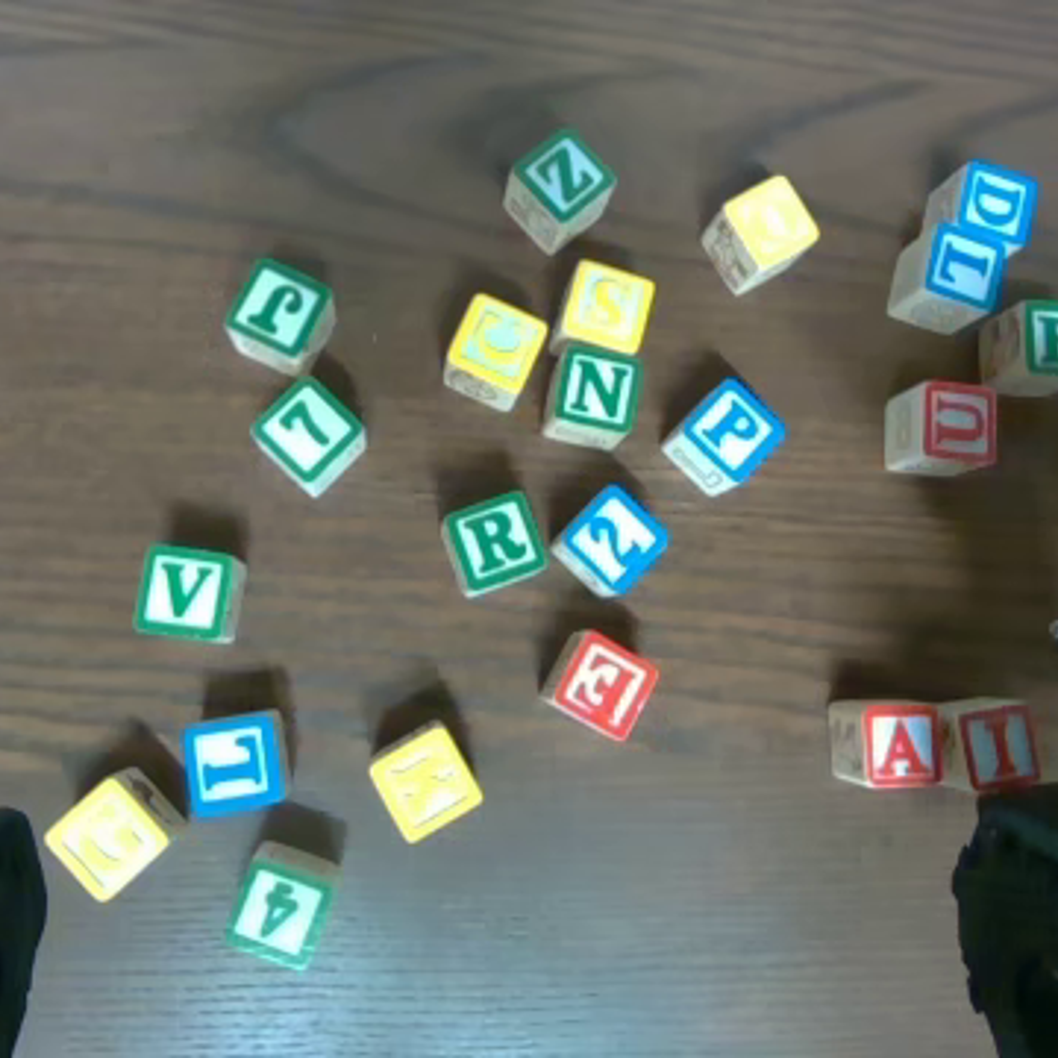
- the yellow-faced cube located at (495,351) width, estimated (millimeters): 30
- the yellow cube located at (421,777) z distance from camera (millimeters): 330
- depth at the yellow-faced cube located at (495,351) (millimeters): 352
